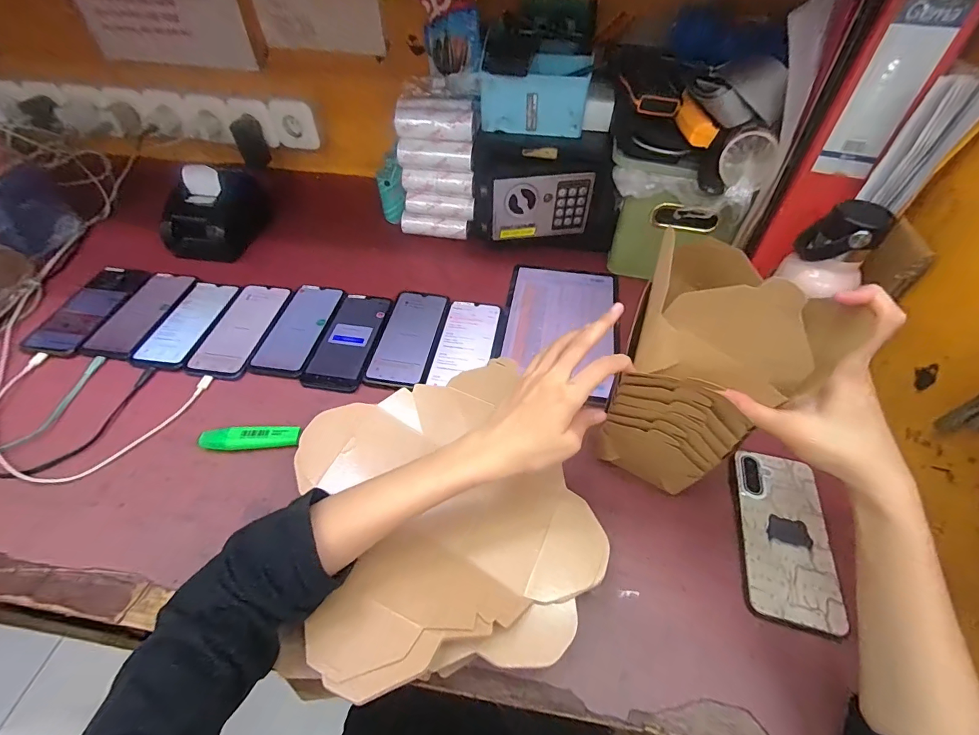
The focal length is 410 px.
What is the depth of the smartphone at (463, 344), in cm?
56.4
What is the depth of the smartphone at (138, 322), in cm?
59.2
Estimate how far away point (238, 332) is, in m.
0.565
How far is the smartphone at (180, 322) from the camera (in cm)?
58.4
